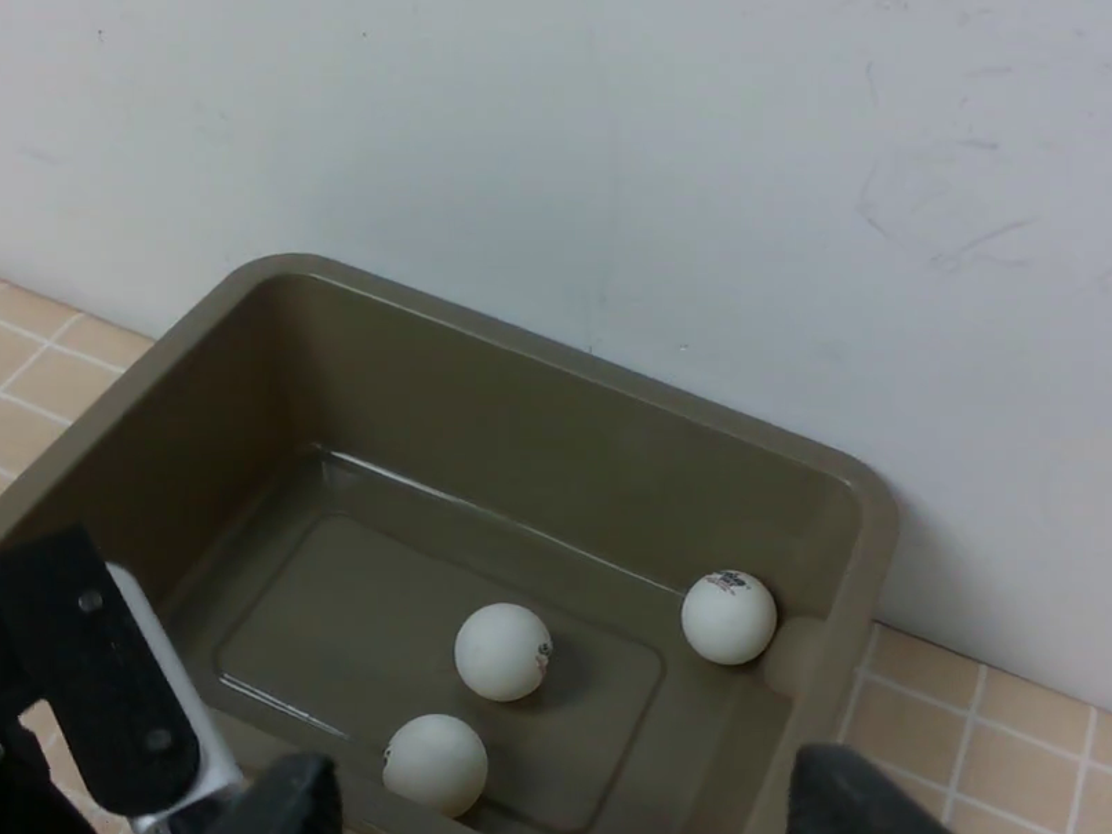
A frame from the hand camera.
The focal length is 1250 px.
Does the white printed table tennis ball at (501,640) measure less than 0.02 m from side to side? Nope.
